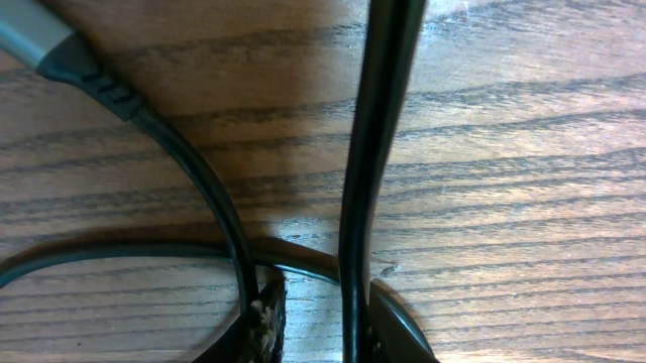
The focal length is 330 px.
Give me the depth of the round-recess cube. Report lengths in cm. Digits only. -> not visible
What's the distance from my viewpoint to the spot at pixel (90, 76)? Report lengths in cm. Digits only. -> 6.4
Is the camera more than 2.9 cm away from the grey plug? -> yes
